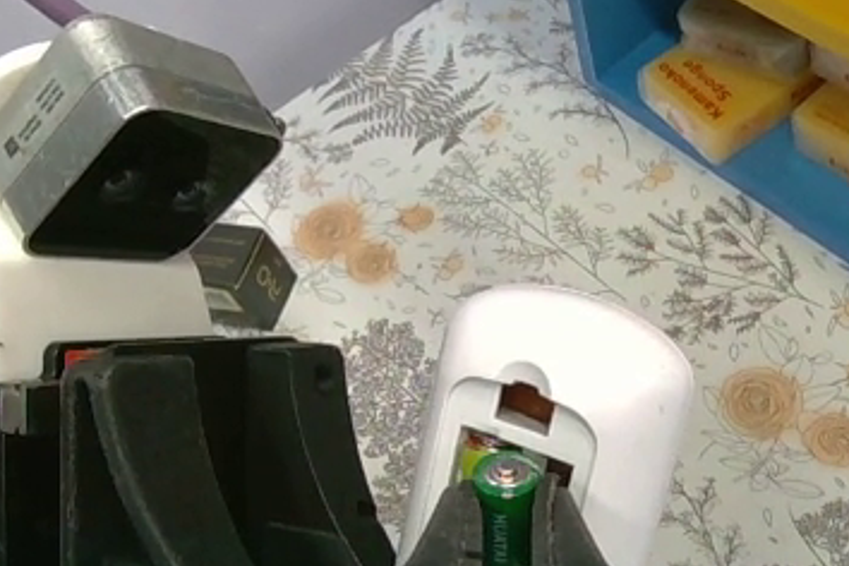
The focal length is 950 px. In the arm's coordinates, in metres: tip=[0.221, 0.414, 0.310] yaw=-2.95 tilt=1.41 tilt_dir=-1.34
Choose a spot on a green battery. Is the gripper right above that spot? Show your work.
Green battery: at (507, 480)
Going straight down, the gripper lands at: (512, 510)
Offset right in the picture ≈ 0.001 m
Offset up in the picture ≈ 0.001 m
Picture right, in the arm's axes = (cos(yaw), sin(yaw)) = (cos(-2.95), sin(-2.95)) = (-0.982, -0.190)
Picture up, in the arm's axes = (-sin(yaw), cos(yaw)) = (0.190, -0.982)
Move = offset right × picture right + offset up × picture up = 0.001 × (-0.982, -0.190) + 0.001 × (0.190, -0.982) = (-0.001, -0.001) m
New position = tip + move = (0.221, 0.414) + (-0.001, -0.001) = (0.220, 0.413) m
Distance to move = √((-0.001)² + (-0.001)²) = 0.001 m
Lined up (within 0.02 m)? 0.001 < 0.02, so yes
